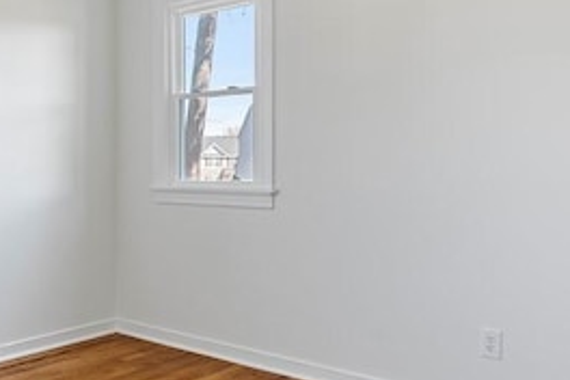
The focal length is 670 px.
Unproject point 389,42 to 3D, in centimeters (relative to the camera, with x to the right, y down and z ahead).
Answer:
(47, -72, 343)

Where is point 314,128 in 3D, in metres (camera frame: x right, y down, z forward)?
(0.13, -0.33, 3.65)

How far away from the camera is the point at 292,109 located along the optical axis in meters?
3.72

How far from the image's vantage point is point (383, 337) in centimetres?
348

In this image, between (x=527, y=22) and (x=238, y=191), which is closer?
(x=527, y=22)

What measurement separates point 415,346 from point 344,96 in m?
1.27

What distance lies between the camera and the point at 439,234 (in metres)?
3.34

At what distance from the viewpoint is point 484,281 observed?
324 centimetres

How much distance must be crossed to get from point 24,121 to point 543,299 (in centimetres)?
281

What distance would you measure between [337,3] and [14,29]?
1.84 metres

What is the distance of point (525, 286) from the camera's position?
3.15m

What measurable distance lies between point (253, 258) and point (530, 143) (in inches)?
60.0

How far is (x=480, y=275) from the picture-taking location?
325 cm

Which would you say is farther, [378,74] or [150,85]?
[150,85]

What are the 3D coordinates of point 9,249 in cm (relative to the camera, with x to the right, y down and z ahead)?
(-162, 36, 369)

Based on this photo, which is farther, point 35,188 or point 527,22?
point 35,188

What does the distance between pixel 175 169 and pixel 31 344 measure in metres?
1.42

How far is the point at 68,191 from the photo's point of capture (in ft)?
13.4

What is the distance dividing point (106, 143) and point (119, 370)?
1.55 metres

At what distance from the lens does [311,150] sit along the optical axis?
12.0 ft

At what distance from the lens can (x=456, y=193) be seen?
129 inches
